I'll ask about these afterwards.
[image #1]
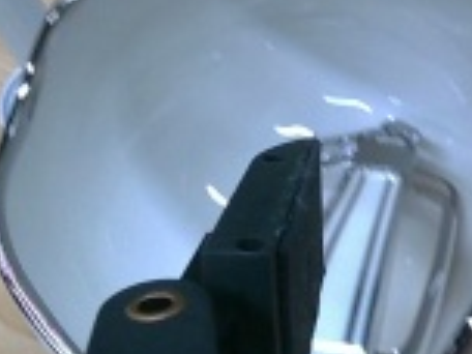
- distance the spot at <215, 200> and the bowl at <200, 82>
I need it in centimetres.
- approximately 3.8 centimeters
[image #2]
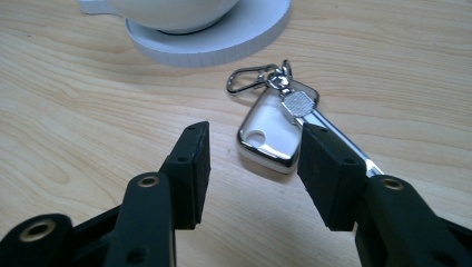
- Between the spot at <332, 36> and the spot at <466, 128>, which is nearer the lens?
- the spot at <466, 128>
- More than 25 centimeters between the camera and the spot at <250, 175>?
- no
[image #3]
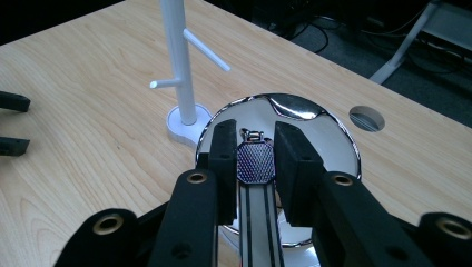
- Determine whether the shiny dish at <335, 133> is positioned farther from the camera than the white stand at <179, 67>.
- no
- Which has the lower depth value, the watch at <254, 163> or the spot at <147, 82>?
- the watch at <254, 163>
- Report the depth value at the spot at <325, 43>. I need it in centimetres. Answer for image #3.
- approximately 164.4 centimeters
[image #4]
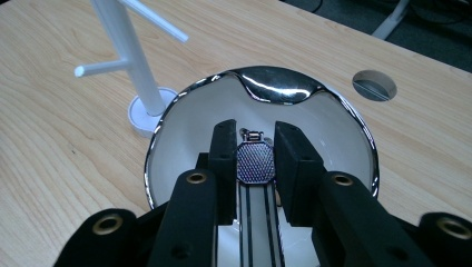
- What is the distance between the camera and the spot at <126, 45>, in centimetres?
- approximately 18.0 centimeters
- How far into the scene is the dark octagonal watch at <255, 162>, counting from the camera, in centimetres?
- approximately 10.2 centimeters
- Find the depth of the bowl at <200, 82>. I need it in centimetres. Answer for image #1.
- approximately 20.8 centimeters
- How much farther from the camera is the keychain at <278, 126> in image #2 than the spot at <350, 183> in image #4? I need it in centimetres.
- 8.3 centimeters
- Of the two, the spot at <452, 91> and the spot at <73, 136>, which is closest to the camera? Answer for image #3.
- the spot at <73, 136>
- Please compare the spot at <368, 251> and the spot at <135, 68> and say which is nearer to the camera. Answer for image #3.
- the spot at <368, 251>
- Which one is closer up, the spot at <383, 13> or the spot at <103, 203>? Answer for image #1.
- the spot at <383, 13>
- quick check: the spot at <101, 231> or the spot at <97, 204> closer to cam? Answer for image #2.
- the spot at <101, 231>
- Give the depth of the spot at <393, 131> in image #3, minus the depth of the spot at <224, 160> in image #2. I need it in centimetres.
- 17.4 centimeters
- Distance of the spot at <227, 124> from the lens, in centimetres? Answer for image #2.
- approximately 17.3 centimeters
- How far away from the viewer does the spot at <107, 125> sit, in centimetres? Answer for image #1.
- approximately 20.2 centimeters
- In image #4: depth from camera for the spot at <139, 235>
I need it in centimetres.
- approximately 6.3 centimeters
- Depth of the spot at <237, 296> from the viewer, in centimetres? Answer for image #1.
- approximately 7.7 centimeters
